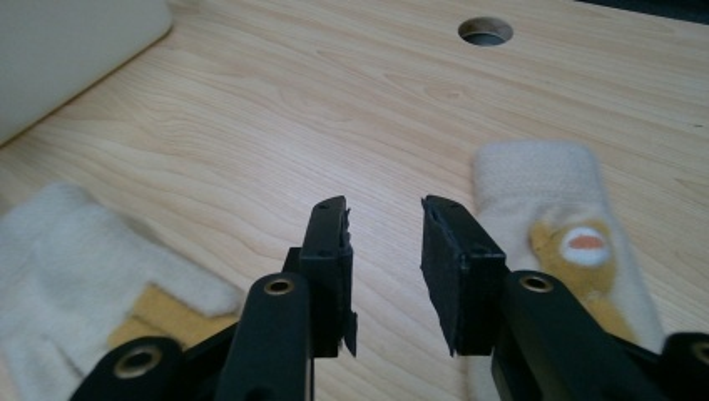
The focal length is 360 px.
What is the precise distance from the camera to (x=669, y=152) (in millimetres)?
240

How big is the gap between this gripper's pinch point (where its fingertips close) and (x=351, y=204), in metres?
0.127

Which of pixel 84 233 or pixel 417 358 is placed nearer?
pixel 417 358

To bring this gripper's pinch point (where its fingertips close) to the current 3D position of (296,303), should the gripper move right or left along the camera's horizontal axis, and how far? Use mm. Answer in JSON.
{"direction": "left", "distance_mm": 19}

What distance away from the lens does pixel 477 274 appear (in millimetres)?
73

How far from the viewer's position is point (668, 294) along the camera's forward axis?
0.189 metres

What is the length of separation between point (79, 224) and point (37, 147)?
0.482 feet

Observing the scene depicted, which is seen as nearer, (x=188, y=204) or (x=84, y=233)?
(x=84, y=233)

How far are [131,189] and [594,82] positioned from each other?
36.4 cm

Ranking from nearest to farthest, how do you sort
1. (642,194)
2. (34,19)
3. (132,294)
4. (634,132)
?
(132,294)
(642,194)
(634,132)
(34,19)

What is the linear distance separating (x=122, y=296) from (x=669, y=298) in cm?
29.0

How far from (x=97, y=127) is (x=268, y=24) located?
0.191m

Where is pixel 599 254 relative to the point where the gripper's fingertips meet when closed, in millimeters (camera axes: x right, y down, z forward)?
(108, 17, 59)

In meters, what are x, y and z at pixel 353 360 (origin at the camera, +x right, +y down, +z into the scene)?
(0.000, 0.081, 0.184)

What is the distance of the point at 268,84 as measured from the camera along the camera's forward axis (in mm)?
320

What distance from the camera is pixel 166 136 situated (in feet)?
0.961

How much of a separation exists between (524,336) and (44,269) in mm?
257

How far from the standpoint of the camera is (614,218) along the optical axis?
0.213 m

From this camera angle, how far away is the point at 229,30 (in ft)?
1.235

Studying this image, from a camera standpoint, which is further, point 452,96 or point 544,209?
point 452,96

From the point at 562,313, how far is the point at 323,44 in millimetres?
339

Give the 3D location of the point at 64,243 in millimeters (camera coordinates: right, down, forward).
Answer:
(-166, 24, 207)

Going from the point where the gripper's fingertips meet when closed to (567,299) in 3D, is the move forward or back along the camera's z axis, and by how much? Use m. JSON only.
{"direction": "back", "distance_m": 0.047}

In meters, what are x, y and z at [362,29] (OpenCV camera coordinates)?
(0.009, -0.170, 0.356)

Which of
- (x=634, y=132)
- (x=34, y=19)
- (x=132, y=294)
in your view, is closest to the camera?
(x=132, y=294)

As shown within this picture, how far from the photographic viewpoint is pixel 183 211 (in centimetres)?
24.8

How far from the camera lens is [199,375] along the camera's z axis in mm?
62
